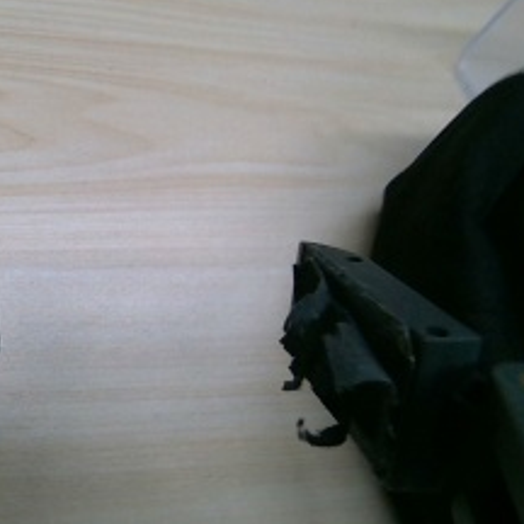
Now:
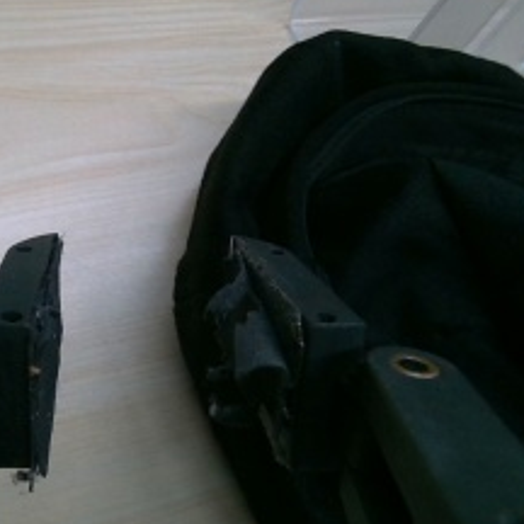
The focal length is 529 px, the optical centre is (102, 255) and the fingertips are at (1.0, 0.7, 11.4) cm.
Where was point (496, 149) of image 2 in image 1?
out of view
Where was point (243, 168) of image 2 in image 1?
[480, 188]
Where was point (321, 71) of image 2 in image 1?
out of view
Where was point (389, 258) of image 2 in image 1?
out of view
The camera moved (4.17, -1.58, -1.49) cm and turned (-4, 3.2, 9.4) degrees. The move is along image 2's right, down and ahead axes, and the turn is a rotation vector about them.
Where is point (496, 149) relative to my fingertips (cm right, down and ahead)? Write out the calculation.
Match in image 1: out of view, so can't triangulate
Depth by eye ≈ 19.6 cm
Right of the camera ≈ 14.8 cm
Down from the camera ≈ -4.0 cm
From the fingertips = (right, down, depth) - fingertips = (14.8, -4.0, 19.6) - (1.0, 0.7, 11.4) = (13.8, -4.7, 8.2) cm
Between the fingers? no
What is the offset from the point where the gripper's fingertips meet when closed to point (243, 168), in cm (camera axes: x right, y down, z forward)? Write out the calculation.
Match in image 1: (480, 188)
Lens distortion: small
With the camera's turn undone = (480, 188) rotated by (4, -3.2, -9.4) degrees = (424, 96)
Disparity in x = 424 - 243 = 181 px
Pixels from centre = 424 - 102 = 322 px
Depth = (focal length * move right - pixels from centre * move ahead) / disparity = (529 * 4.17 - 322 * (-1.49)) / 181 = (2205.93 - (-479.78)) / 181 = 2685.71 / 181 = 14.8 cm
Right of the camera = (x - centre x) * depth / focal length = (243 - 102) * 14.8 / 529 = 3.9 cm
Down from the camera = (y - centre y) * depth / focal length = (168 - 255) * 14.8 / 529 = -2.4 cm
From the fingertips = (right, down, depth) - fingertips = (3.9, -2.4, 14.8) - (1.0, 0.7, 11.4) = (2.9, -3.1, 3.4) cm
Between the fingers? no
